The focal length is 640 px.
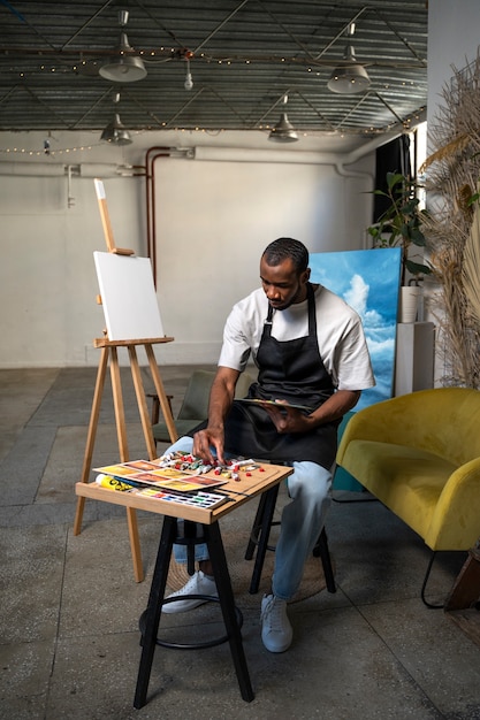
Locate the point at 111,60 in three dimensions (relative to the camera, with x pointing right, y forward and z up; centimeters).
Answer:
(-109, 542, 252)

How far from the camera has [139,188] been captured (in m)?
9.14

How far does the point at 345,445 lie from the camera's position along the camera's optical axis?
3064mm

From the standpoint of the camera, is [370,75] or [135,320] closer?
[135,320]

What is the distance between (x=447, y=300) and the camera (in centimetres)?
350

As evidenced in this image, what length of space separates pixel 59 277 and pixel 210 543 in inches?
311

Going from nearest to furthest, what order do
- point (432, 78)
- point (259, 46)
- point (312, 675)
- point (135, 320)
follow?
point (312, 675), point (135, 320), point (432, 78), point (259, 46)

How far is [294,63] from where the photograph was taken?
6562 millimetres

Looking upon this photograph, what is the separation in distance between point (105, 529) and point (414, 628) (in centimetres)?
154

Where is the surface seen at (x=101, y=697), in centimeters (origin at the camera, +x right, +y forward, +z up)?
(-39, 183, -96)

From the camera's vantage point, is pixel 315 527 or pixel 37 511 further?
pixel 37 511

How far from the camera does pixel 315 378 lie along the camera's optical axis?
2354 mm

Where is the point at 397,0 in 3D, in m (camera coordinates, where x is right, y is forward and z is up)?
(1.30, 5.29, 2.95)

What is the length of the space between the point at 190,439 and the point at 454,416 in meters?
1.29

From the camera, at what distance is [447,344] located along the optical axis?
3.64 meters

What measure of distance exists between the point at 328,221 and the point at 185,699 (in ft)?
27.8

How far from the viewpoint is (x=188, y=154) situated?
912cm

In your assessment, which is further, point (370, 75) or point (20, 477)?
point (370, 75)

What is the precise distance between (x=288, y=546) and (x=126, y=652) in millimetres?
622

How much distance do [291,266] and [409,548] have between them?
1.48 metres

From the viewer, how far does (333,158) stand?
9477 mm

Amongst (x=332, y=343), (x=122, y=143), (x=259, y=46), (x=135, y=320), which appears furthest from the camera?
(x=122, y=143)

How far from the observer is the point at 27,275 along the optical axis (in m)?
9.04
